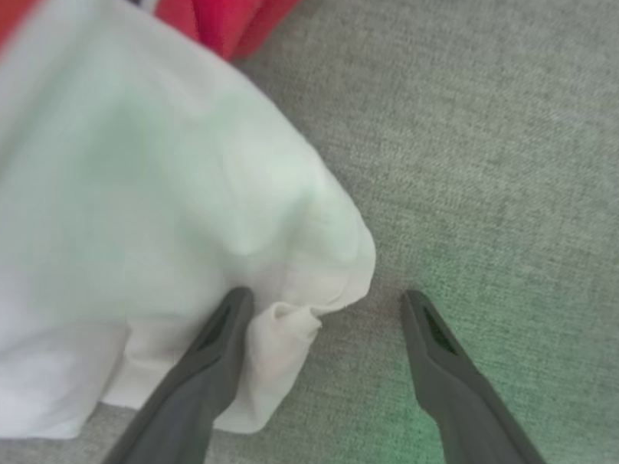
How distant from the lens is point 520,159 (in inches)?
3.82

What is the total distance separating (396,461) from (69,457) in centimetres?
8.2

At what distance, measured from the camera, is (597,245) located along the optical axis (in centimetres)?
9.9

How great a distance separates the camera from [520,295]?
0.320 feet

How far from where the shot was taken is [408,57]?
95mm

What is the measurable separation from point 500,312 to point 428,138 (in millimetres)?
49

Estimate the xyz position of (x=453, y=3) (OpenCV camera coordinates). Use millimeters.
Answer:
(37, -59, 96)

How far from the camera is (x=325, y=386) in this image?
9.5cm

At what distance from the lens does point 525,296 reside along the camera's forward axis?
9.8 cm

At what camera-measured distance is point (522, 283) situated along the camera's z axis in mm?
97

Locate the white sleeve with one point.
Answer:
[84,266]

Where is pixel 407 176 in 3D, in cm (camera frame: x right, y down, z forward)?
(2.5, -1.4, 9.5)

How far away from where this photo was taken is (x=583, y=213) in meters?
0.10

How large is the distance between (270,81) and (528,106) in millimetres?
67
